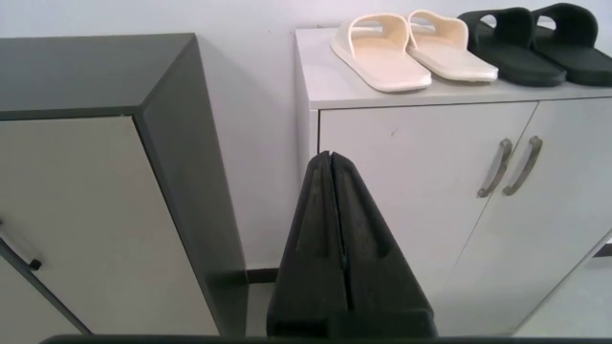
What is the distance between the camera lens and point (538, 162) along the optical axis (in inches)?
18.57

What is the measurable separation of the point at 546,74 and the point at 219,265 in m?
0.662

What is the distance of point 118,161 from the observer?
0.377 m

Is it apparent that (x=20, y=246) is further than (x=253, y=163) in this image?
No

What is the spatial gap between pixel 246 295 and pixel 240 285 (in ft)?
0.270

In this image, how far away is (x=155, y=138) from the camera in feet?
1.251

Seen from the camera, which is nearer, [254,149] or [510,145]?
[510,145]

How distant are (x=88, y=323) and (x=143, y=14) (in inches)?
23.67

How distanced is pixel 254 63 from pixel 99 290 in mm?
502

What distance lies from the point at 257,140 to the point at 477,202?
469mm

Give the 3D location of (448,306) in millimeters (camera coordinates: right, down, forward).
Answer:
(358, 321, 766)

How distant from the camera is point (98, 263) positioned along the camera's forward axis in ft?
1.623

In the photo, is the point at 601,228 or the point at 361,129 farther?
the point at 601,228

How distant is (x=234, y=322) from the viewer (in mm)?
789

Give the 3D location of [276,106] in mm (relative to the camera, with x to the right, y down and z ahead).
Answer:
(-60, -153, 678)

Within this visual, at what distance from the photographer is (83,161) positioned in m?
0.371

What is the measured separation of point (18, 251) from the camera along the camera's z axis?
18.08 inches

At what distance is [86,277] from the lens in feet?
1.692

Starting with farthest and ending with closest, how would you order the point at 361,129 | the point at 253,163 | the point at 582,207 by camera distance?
the point at 253,163
the point at 582,207
the point at 361,129

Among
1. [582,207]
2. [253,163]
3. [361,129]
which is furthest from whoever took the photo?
[253,163]

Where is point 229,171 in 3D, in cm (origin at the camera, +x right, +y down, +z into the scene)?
(-18.7, -1.3, 77.3)

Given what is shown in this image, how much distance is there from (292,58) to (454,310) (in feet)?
2.370

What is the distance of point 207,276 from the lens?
590 mm
